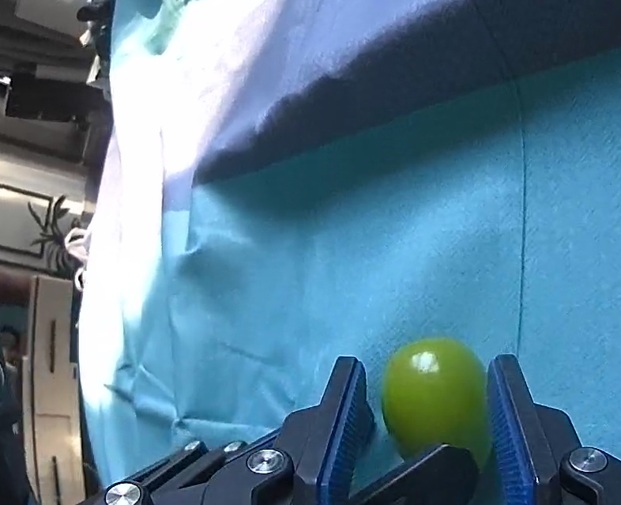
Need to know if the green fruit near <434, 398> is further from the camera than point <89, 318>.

Nope.

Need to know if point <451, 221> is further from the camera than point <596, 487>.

Yep.

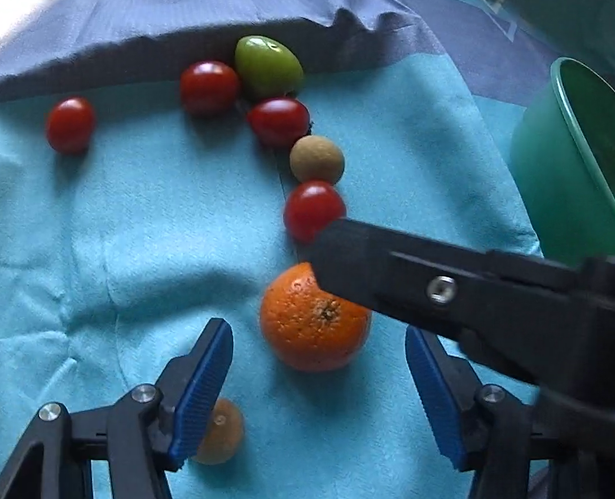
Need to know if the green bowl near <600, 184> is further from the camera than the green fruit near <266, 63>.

Nope.

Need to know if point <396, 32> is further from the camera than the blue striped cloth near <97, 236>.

Yep.

